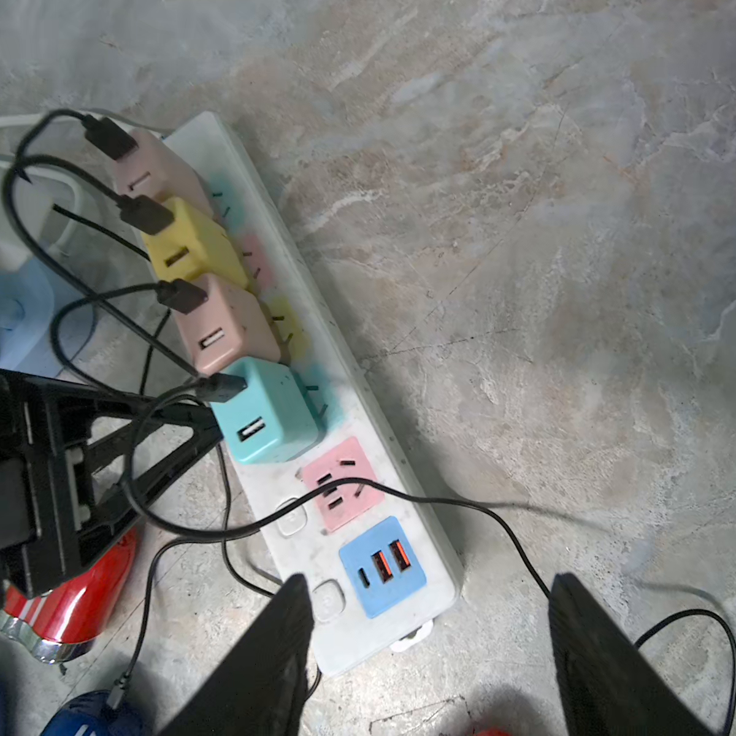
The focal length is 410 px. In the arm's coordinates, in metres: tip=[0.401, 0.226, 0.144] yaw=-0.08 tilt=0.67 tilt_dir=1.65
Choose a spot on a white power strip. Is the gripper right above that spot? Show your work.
White power strip: pixel (352, 635)
Spot straight below the gripper: (455, 513)
Offset right in the image ≈ -0.048 m
Offset up in the image ≈ -0.049 m
Image right, in the arm's axes = (cos(yaw), sin(yaw)) = (cos(-0.08), sin(-0.08)) = (0.997, -0.080)
Image up, in the arm's axes = (-sin(yaw), cos(yaw)) = (0.080, 0.997)
Move = offset right × image right + offset up × image up = -0.048 × (0.997, -0.080) + (-0.049) × (0.080, 0.997) = (-0.052, -0.045) m
Target = tip + move = (0.401, 0.226) + (-0.052, -0.045) = (0.349, 0.181) m
Distance to move = √((-0.052)² + (-0.045)²) = 0.069 m
Lined up (within 0.02 m)? 0.069 ≥ 0.02, so no
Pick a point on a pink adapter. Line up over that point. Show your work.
Pink adapter: pixel (226, 330)
Spot straight below the gripper: (455, 513)
Offset right in the image ≈ -0.097 m
Offset up in the image ≈ 0.080 m
Image right, in the arm's axes = (cos(yaw), sin(yaw)) = (cos(-0.08), sin(-0.08)) = (0.997, -0.080)
Image up, in the arm's axes = (-sin(yaw), cos(yaw)) = (0.080, 0.997)
Move = offset right × image right + offset up × image up = -0.097 × (0.997, -0.080) + 0.080 × (0.080, 0.997) = (-0.090, 0.088) m
Target = tip + move = (0.401, 0.226) + (-0.090, 0.088) = (0.311, 0.314) m
Distance to move = √((-0.090)² + 0.088²) = 0.126 m
Lined up before the move (within 0.02 m)? 0.126 ≥ 0.02, so no
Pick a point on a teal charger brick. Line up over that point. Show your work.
Teal charger brick: pixel (267, 422)
Spot straight below the gripper: (455, 513)
Offset right in the image ≈ -0.075 m
Offset up in the image ≈ 0.042 m
Image right, in the arm's axes = (cos(yaw), sin(yaw)) = (cos(-0.08), sin(-0.08)) = (0.997, -0.080)
Image up, in the arm's axes = (-sin(yaw), cos(yaw)) = (0.080, 0.997)
Move = offset right × image right + offset up × image up = -0.075 × (0.997, -0.080) + 0.042 × (0.080, 0.997) = (-0.071, 0.048) m
Target = tip + move = (0.401, 0.226) + (-0.071, 0.048) = (0.330, 0.274) m
Distance to move = √((-0.071)² + 0.048²) = 0.086 m
Lined up before the move (within 0.02 m)? 0.086 ≥ 0.02, so no
